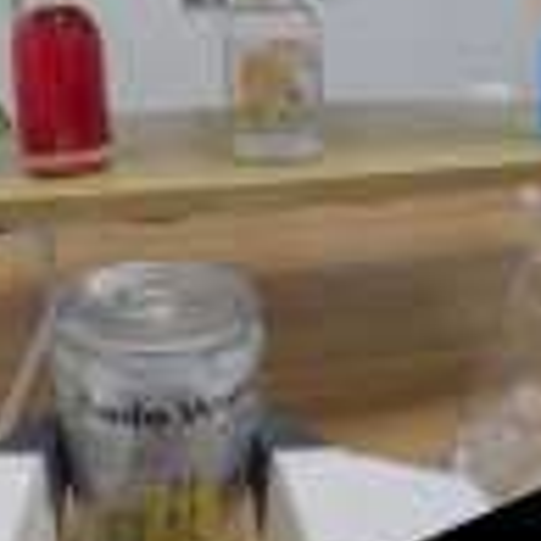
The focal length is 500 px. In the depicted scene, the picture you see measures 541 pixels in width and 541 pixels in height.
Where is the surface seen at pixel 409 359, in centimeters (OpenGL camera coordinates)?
(10.1, -6.5, -33.4)

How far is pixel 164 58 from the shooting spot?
1781 millimetres

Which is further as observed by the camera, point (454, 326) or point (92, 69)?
point (454, 326)

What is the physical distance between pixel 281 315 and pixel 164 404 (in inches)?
11.76

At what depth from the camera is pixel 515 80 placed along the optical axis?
212.5 cm

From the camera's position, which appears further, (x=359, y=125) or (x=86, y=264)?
(x=86, y=264)

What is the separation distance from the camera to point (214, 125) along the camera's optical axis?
274mm

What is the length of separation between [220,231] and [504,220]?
357 millimetres

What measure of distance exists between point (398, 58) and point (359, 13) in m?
0.27

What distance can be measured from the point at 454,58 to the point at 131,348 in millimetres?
2334

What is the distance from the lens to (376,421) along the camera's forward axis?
281 millimetres

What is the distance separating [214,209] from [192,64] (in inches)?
72.80

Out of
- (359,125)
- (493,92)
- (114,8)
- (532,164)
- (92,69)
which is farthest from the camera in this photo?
(114,8)

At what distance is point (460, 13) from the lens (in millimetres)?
1930

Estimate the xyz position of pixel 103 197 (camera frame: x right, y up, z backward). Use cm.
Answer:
(-5.7, 2.4, -15.9)

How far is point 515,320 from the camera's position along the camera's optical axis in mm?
140

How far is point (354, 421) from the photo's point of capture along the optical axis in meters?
0.28

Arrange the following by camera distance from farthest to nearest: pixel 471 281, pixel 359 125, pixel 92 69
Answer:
1. pixel 471 281
2. pixel 359 125
3. pixel 92 69

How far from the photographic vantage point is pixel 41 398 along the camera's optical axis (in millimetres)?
283

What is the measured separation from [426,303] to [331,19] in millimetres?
1786

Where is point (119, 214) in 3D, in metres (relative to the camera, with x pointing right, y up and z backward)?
(-0.052, 0.019, -0.163)

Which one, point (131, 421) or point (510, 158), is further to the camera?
point (510, 158)

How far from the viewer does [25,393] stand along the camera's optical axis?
281 millimetres
